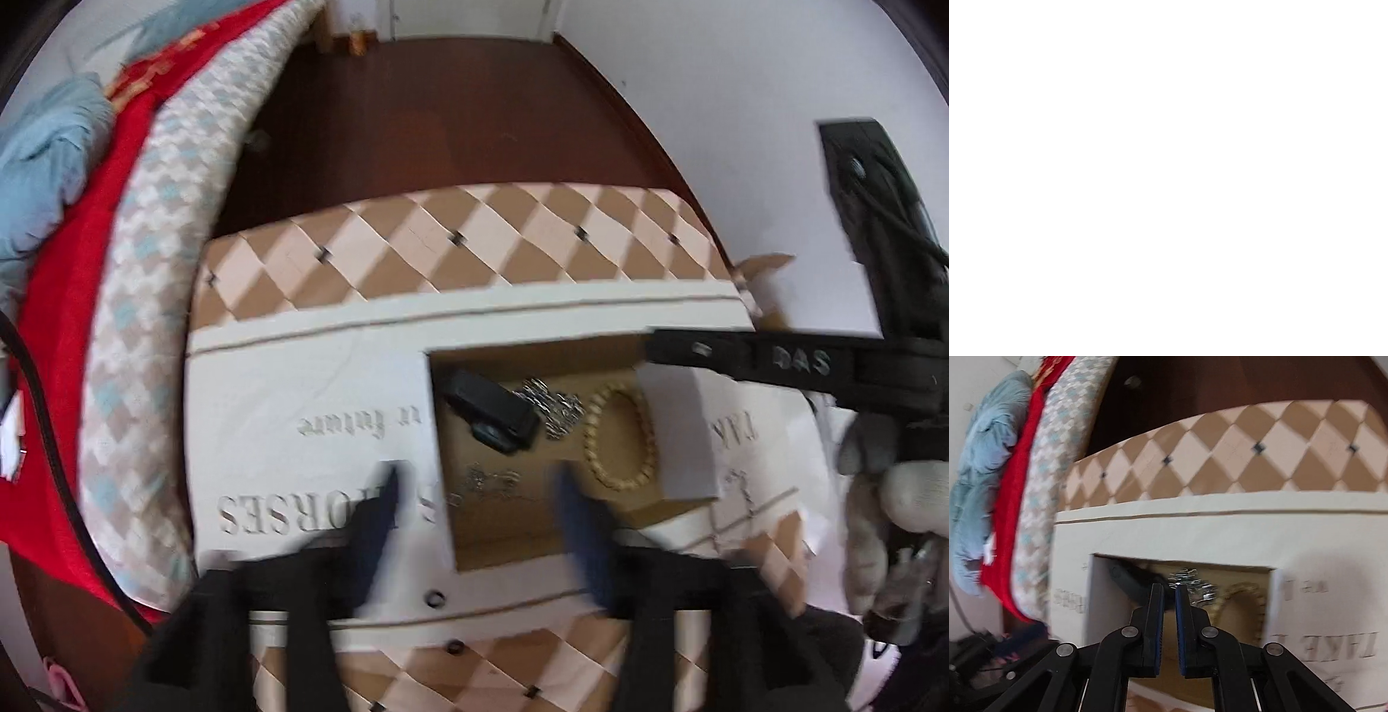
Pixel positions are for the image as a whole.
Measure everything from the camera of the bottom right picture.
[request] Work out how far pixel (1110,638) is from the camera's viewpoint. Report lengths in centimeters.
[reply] 7.3cm
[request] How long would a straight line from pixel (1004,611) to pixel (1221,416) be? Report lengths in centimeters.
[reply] 235.1cm
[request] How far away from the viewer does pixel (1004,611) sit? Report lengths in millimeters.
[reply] 1534mm
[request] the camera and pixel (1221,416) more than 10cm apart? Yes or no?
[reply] yes
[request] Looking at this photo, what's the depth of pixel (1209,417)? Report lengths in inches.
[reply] 9.9in
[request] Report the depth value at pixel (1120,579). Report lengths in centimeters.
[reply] 20.6cm
